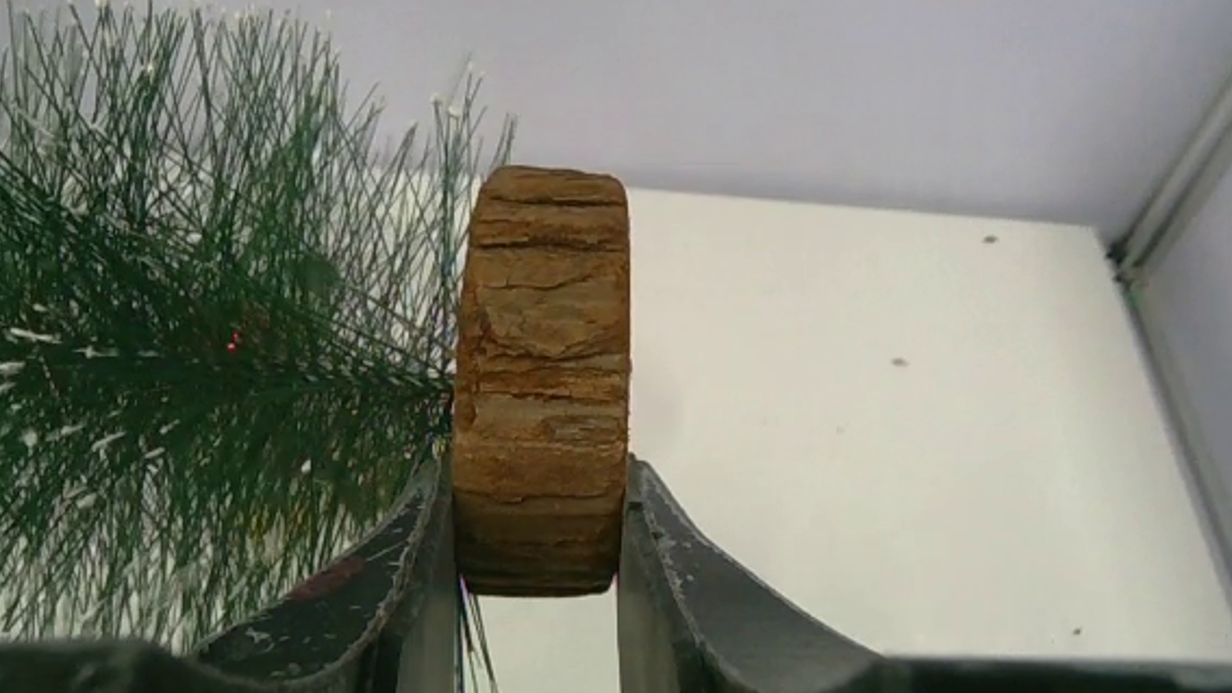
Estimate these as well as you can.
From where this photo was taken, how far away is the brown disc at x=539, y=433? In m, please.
Roughly 0.122 m from the viewpoint.
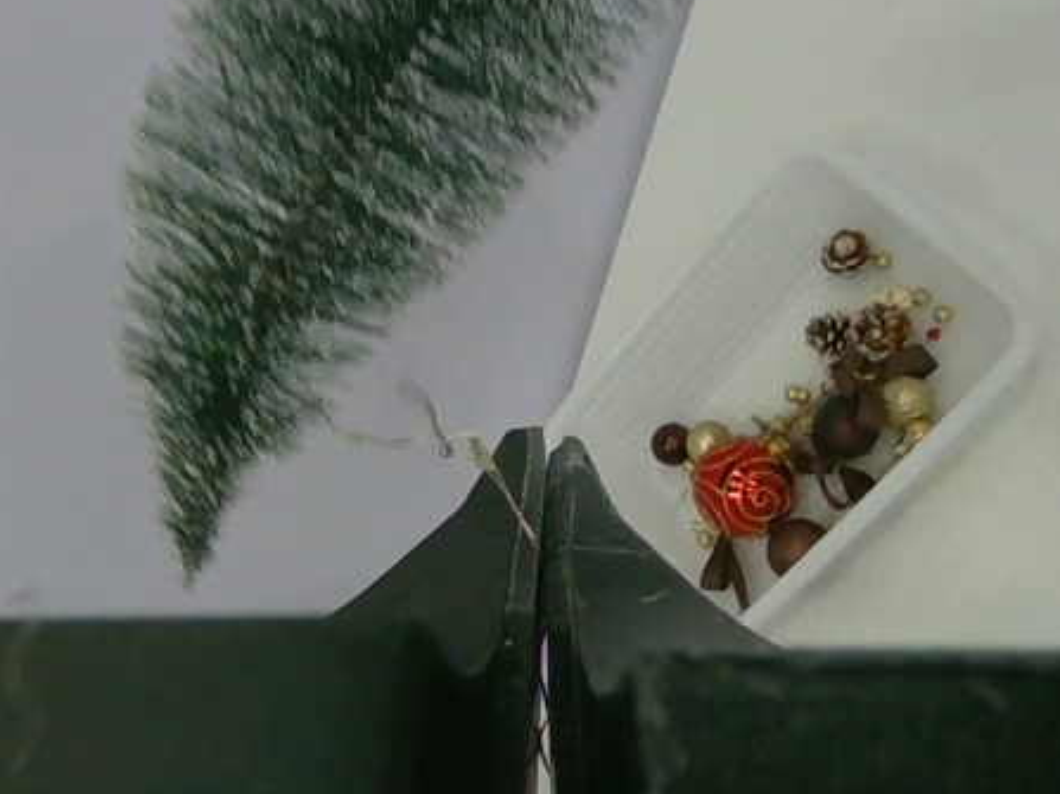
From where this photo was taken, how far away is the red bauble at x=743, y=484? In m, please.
Roughly 0.669 m from the viewpoint.
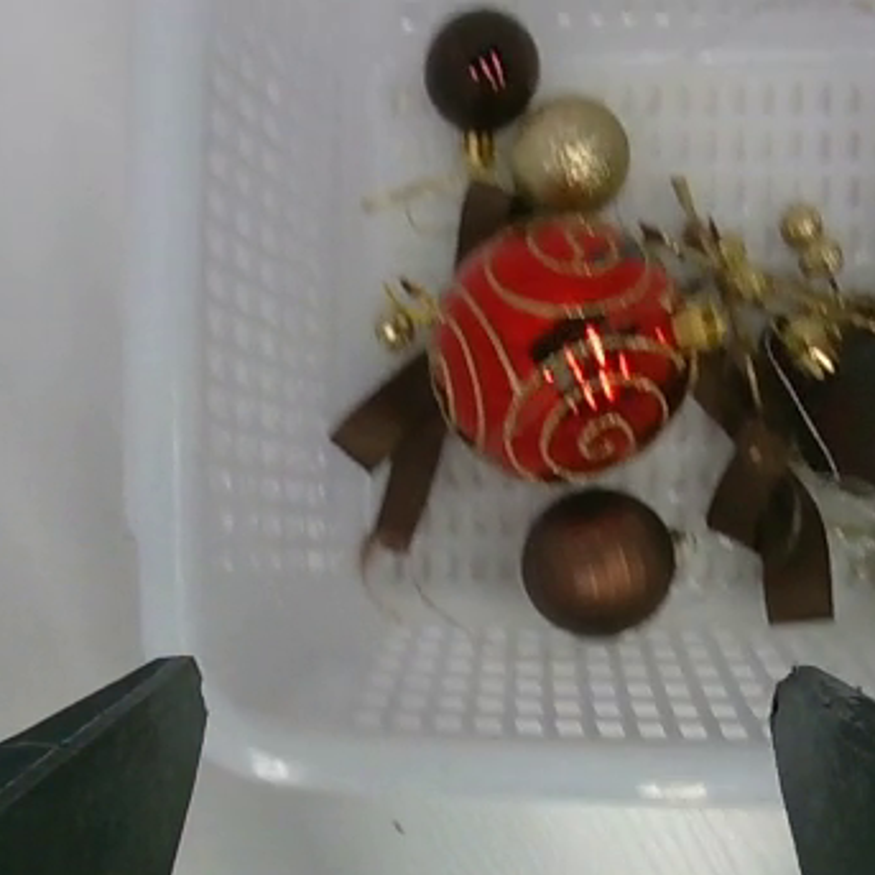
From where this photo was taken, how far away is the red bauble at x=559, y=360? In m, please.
Roughly 0.266 m from the viewpoint.
